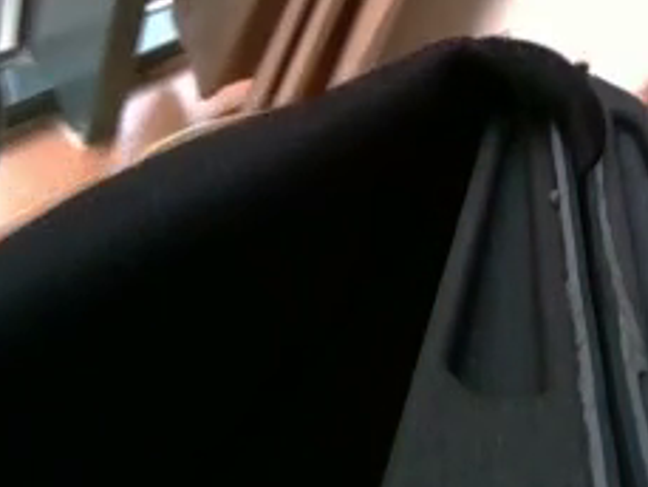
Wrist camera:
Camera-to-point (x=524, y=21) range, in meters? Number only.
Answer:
1.34
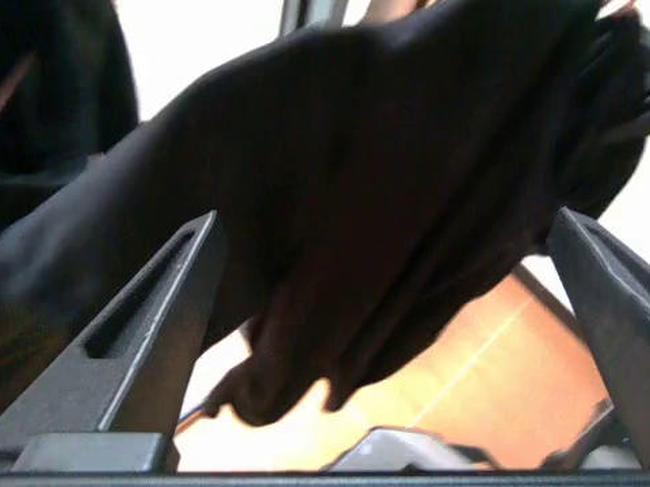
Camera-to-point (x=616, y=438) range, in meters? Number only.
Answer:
0.41
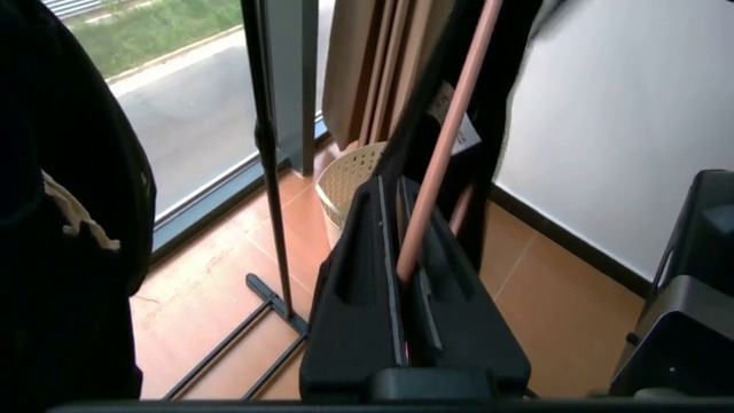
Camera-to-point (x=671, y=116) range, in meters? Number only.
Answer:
1.03
